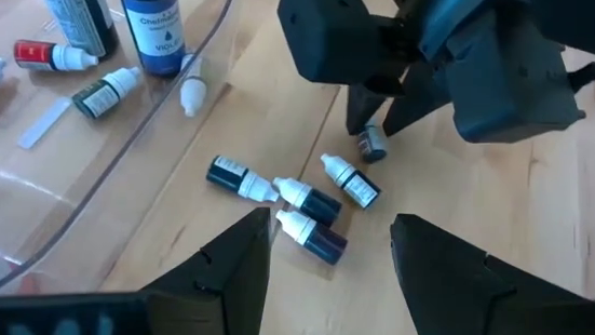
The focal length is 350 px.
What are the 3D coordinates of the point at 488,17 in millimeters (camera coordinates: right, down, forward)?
(88, -69, 158)

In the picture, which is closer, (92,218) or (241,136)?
(92,218)

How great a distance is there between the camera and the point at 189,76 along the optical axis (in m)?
0.25

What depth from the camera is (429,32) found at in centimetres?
17.9

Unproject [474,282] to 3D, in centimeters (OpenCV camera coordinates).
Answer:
(3.3, 2.2, 6.5)

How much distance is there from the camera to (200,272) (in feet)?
0.21

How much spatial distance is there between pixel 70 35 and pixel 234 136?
131 mm

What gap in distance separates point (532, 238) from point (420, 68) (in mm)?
157

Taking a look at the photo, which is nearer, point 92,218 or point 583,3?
point 583,3

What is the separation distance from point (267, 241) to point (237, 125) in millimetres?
181

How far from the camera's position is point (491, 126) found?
0.15 m

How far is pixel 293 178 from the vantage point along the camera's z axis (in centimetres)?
25.0

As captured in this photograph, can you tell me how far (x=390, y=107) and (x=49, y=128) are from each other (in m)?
0.24

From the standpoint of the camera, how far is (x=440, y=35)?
175mm

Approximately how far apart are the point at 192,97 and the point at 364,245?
157 millimetres

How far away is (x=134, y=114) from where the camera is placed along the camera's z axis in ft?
0.82

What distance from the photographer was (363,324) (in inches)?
8.43

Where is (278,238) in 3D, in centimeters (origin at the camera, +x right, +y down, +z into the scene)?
(-1.3, 4.6, 23.0)

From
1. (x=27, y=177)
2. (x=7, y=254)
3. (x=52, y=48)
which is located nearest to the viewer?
(x=7, y=254)

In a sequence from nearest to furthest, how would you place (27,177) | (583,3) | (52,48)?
(583,3), (27,177), (52,48)

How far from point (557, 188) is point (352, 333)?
8.55 inches

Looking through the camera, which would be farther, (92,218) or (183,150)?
(183,150)

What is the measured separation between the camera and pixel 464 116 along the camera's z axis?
6.48 inches
